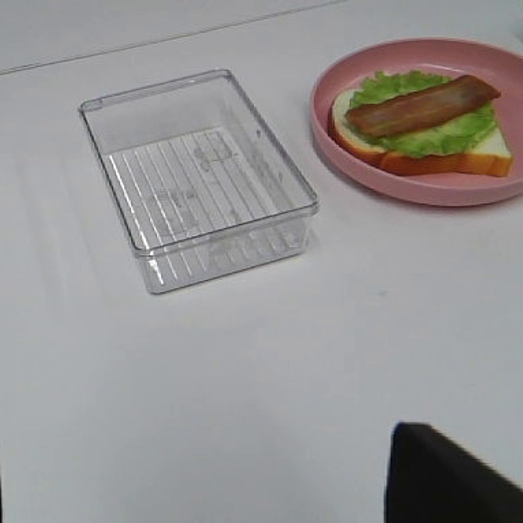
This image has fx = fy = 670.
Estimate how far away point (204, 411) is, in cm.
41.4
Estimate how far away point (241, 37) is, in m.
0.71
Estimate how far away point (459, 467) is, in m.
0.10
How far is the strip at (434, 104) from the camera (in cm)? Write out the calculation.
True size: about 12.3 cm
Edges: (356, 128), (493, 87)
Size in pixels = sqrt((493 - 356)^2 + (128 - 87)^2) = 143 px
Distance = focal length * true size / size in pixels = 670 * 12.3 / 143 = 57.6 cm
